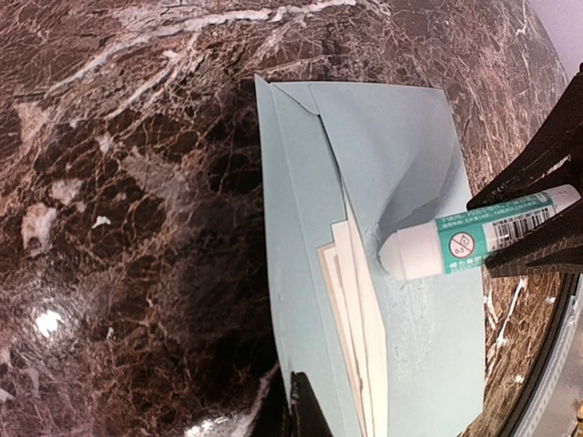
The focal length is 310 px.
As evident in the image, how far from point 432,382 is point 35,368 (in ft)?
0.59

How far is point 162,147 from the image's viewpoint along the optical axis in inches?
3.76

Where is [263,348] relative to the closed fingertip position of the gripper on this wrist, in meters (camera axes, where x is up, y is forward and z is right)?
(0.008, 0.014, -0.010)

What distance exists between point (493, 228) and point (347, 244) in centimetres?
5.8

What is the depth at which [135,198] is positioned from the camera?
91 mm

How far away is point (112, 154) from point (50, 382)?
81mm

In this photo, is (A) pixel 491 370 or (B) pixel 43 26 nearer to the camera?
(B) pixel 43 26

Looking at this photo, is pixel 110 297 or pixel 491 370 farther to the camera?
pixel 491 370

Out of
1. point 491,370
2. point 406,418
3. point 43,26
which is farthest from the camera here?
point 491,370

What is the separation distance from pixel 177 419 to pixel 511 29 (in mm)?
416

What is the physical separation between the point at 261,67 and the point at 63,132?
7.6 cm

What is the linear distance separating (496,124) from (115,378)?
260 mm

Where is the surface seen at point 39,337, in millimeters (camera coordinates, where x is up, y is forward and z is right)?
(-38, 75, -79)

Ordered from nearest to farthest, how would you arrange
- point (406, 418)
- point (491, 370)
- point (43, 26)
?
point (43, 26), point (406, 418), point (491, 370)

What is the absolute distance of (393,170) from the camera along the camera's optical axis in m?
0.13

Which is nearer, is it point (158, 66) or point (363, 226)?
point (158, 66)

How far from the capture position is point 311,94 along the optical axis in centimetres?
11.8

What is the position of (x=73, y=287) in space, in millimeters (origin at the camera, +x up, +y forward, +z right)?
(-21, 82, -66)

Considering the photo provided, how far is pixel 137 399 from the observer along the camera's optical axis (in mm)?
87

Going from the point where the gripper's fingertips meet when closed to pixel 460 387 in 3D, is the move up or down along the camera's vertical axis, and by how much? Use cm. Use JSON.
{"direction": "down", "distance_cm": 5.0}

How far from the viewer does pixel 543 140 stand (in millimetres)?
85

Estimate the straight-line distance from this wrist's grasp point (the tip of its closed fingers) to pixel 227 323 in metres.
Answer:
0.03

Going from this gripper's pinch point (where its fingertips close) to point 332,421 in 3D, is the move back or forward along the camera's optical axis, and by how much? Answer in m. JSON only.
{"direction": "forward", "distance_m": 0.022}

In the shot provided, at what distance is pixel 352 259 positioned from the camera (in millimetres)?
121

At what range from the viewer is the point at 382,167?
0.13m

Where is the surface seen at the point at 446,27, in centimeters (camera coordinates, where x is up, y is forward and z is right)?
(13.2, 16.7, 11.2)

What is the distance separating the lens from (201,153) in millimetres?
101
